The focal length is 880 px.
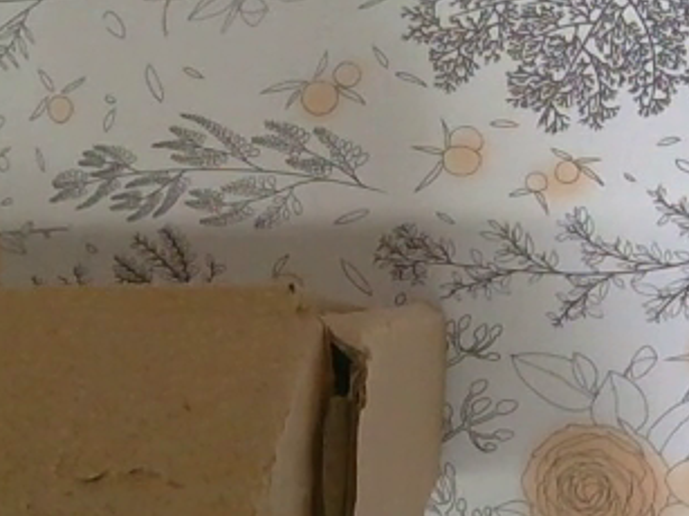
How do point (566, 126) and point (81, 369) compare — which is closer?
point (81, 369)

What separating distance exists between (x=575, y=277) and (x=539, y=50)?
2.65 inches

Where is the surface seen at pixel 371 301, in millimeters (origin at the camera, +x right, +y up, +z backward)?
(8, -13, -273)

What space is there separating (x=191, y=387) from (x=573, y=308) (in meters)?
0.178

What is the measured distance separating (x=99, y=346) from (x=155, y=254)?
173mm

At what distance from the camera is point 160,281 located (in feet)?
0.933

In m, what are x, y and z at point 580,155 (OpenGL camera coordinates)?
(0.068, 0.030, -0.262)

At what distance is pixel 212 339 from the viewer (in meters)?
0.115

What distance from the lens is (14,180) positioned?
0.293 m

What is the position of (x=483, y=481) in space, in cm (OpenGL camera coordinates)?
(4.1, -6.7, -26.9)

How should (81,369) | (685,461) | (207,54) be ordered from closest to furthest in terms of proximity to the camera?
(81,369) → (685,461) → (207,54)

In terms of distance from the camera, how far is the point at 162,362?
0.111 metres

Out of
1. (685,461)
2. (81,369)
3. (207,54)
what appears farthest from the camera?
(207,54)

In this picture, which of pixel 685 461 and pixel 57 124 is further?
pixel 57 124

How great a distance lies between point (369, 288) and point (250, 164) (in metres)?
0.054

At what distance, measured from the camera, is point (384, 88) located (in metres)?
0.271

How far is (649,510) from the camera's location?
261 millimetres

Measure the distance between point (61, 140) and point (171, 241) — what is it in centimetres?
5.3

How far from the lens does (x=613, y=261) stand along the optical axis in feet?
0.858

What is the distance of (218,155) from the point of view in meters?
0.281

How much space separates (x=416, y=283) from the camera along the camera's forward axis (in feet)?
0.889

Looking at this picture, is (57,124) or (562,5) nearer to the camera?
(562,5)

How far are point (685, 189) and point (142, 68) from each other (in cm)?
17.1
